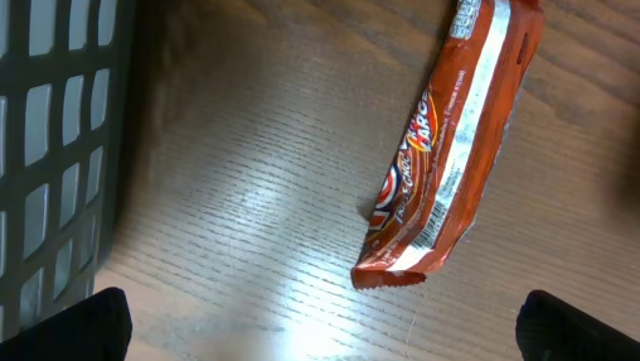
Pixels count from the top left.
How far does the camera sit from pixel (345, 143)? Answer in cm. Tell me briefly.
I'd estimate 23.1 centimetres.
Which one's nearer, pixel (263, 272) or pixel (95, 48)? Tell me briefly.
Pixel (95, 48) is nearer.
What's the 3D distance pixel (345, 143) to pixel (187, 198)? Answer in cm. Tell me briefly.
10.2 centimetres
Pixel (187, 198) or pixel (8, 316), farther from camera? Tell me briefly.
My answer is pixel (187, 198).
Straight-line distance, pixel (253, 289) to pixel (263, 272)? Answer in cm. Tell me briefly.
Roughly 1.5 centimetres in a straight line.
